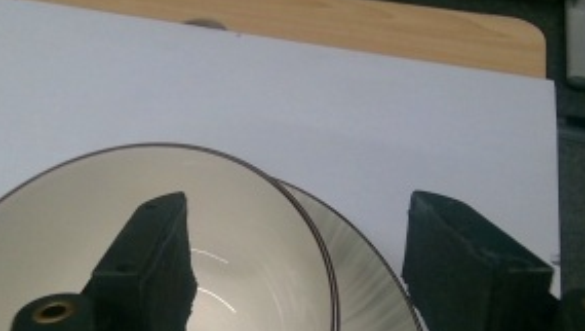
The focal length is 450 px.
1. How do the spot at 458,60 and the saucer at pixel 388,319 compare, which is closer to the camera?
saucer at pixel 388,319
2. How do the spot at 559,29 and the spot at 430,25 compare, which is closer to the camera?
spot at 430,25
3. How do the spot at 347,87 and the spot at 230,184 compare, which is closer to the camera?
spot at 230,184
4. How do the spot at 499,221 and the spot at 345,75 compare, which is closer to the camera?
spot at 499,221
